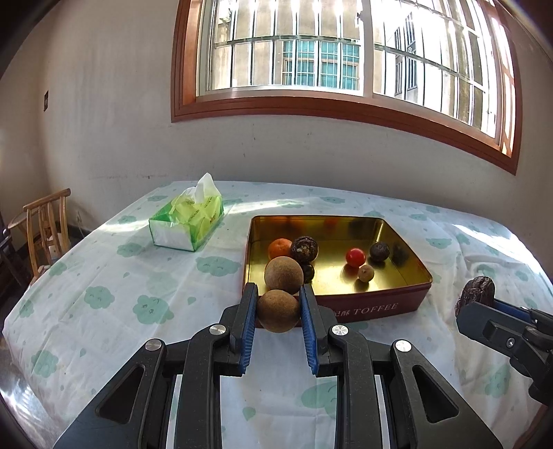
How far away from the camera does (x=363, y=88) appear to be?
1.993 ft

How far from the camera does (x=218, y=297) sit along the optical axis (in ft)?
0.84

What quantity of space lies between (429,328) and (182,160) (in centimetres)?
95.6

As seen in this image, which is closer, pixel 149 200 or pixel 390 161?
pixel 149 200

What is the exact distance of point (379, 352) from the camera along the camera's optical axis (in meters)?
0.07

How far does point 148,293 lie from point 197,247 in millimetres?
120

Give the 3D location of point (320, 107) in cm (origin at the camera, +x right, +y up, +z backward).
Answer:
(14.1, 41.4, -59.8)

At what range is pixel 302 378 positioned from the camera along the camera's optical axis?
0.552 ft

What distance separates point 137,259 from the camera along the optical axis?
12.10 inches

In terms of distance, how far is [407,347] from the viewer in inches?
2.48

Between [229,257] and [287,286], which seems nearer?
[287,286]

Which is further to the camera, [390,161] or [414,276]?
[390,161]

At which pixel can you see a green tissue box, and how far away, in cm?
[188,221], 32.3 cm

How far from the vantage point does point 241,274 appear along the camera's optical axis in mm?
297

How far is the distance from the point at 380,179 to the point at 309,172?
0.26m

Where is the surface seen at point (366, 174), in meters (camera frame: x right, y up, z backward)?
(0.309, 0.210, -0.679)

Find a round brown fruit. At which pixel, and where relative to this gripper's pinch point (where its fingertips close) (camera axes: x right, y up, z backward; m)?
(278,311), offset (0.001, -0.004, 0.027)

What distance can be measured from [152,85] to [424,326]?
116.2 centimetres

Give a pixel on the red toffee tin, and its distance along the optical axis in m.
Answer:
(373, 309), 0.217 m

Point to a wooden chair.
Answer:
(45, 225)

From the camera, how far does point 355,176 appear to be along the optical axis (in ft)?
2.27
